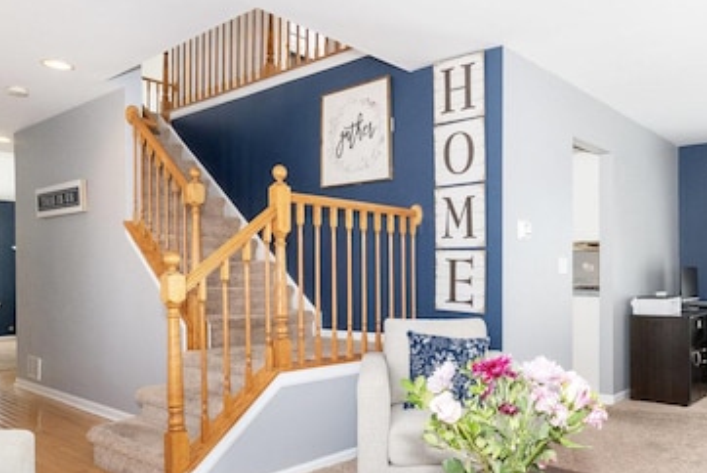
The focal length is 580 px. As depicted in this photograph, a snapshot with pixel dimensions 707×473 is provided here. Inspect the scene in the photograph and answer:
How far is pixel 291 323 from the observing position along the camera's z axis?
15.0 ft

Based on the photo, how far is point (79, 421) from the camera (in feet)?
15.3

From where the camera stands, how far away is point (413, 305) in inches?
155

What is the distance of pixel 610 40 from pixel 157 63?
4.92 metres

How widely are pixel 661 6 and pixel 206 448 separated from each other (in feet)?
10.4

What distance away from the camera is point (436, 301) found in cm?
379

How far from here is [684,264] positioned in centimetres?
569

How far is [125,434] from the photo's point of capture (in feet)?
11.7

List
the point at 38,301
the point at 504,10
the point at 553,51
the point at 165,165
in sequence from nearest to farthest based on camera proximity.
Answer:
the point at 504,10, the point at 553,51, the point at 165,165, the point at 38,301

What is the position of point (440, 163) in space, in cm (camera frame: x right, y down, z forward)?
(58, -47, 379)

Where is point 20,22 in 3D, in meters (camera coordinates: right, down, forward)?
(-1.74, -1.13, 3.48)

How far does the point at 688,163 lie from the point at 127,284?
17.8 feet

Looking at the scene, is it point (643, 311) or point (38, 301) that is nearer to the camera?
point (643, 311)

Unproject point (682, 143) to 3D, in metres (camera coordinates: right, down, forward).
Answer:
(3.47, -0.98, 5.74)

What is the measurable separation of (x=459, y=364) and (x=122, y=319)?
9.55ft

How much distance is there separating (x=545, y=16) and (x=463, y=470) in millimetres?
2576

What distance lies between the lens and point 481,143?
11.6ft

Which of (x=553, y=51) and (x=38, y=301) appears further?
(x=38, y=301)

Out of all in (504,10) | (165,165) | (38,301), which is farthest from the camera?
(38,301)

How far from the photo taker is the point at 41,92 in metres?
4.83

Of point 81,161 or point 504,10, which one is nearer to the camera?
point 504,10

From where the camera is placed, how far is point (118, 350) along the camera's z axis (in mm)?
4670

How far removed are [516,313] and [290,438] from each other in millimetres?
1528
